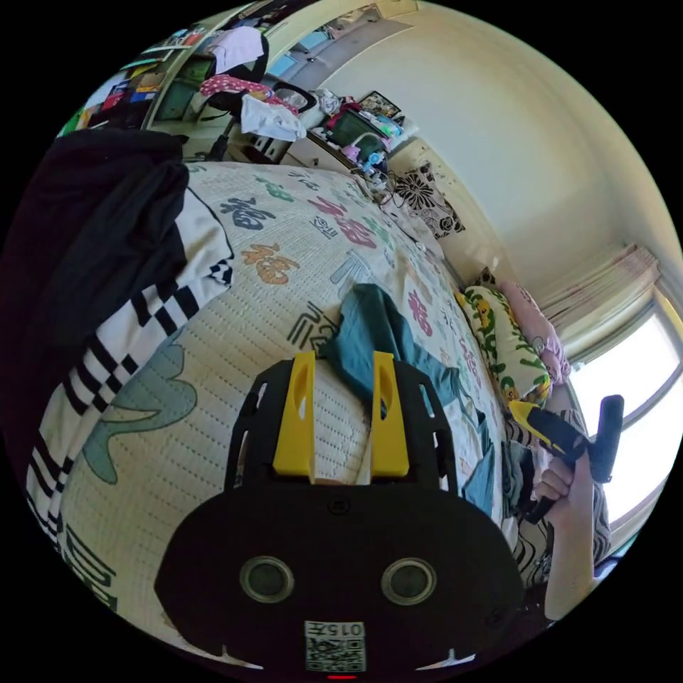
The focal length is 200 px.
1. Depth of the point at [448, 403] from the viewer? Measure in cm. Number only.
47.1
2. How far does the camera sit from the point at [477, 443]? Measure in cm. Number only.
48.5
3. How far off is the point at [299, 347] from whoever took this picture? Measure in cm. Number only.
24.0
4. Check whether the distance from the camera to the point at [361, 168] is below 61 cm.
no
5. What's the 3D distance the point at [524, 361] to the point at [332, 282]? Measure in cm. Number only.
144.7
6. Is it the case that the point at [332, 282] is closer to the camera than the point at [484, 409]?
yes
